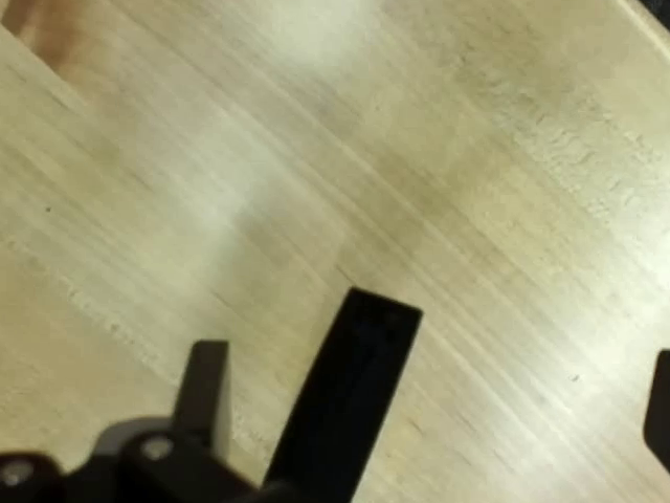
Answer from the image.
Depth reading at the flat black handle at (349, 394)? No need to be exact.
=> 16 cm
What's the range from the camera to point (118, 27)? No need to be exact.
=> 23 cm
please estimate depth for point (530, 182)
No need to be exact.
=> 24 cm
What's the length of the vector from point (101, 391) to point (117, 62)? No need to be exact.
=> 11 cm
